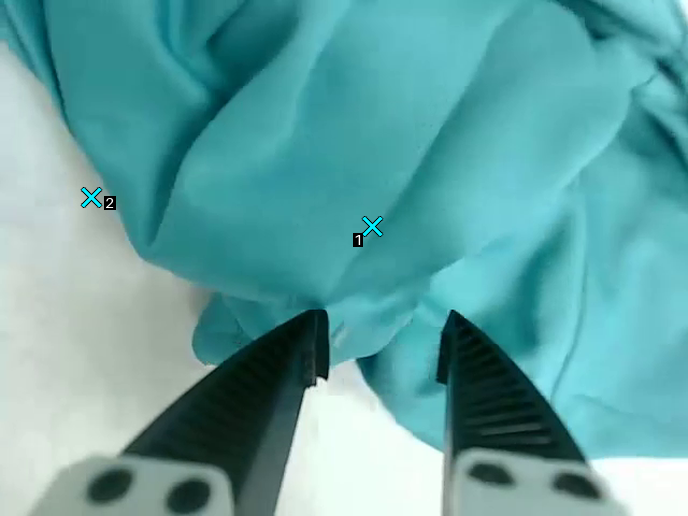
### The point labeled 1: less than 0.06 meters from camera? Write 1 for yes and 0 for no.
0

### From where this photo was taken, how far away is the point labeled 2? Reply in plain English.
Approximately 0.165 meters.

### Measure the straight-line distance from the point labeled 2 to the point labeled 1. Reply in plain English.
0.098 meters or so.

